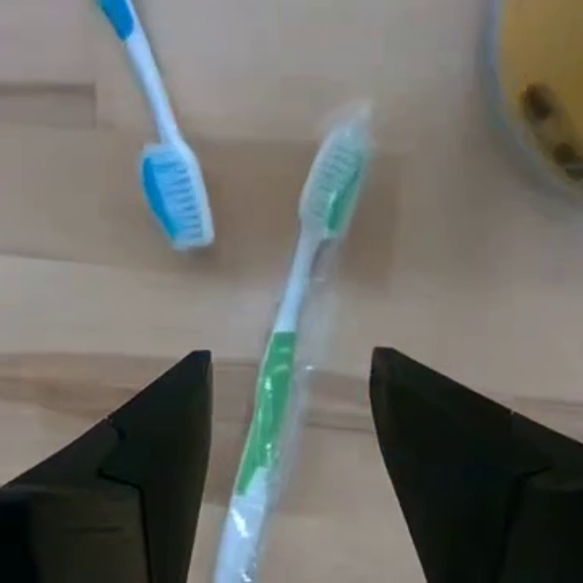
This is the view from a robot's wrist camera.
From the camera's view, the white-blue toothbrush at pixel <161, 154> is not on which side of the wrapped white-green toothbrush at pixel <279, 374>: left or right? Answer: right
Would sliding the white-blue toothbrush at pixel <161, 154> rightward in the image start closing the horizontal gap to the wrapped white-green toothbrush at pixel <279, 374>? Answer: yes
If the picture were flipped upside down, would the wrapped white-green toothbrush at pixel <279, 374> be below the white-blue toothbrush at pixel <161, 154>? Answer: no
